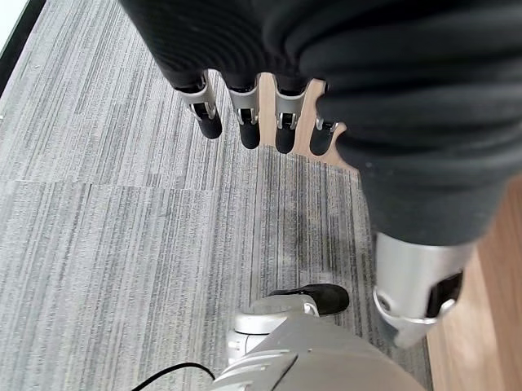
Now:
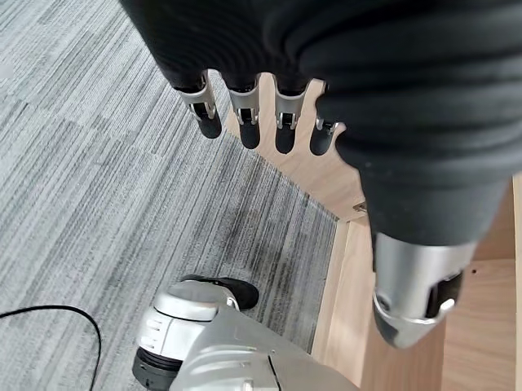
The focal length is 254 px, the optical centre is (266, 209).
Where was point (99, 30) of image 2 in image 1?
[125, 99]
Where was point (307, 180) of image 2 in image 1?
hidden
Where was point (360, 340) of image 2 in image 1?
[478, 312]
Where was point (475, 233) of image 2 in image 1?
on the gripper
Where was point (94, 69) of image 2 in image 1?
[132, 135]
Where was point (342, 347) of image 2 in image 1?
[459, 325]
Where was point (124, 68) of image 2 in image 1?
[155, 124]
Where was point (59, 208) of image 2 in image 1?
[145, 265]
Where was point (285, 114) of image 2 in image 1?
on the gripper
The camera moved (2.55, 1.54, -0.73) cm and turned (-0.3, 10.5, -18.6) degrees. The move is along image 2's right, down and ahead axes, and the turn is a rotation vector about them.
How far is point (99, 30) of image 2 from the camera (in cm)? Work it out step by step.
Match in image 1: (125, 99)
Lens distortion: small
With the camera's turn undone = (125, 99) rotated by (0.3, -10.5, 18.6) degrees = (108, 33)
Disparity in x = 108 - 99 = 9 px, too small to triangulate
Depth by eye ≈ 69.0 cm
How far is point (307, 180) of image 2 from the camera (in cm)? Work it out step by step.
Match in image 1: hidden, so can't triangulate
Depth by eye ≈ 64.6 cm
